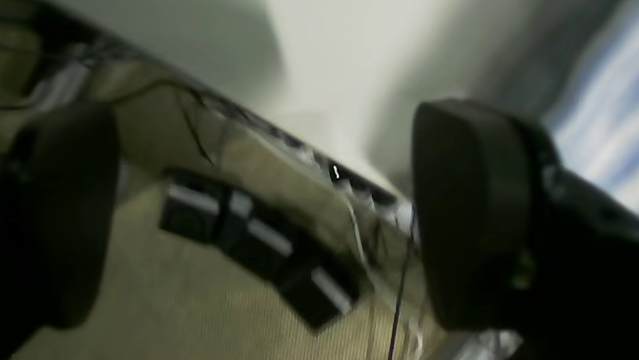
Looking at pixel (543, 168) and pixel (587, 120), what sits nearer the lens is pixel (543, 168).
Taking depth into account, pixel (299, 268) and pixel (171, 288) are 24.5 cm apart.
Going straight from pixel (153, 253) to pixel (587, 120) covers 89.5 cm.
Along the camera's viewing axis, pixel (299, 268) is 91.6 cm out.
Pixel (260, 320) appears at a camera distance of 96.8 cm.
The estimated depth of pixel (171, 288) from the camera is 96.8 cm.
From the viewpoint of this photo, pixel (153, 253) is 95.8 cm away.
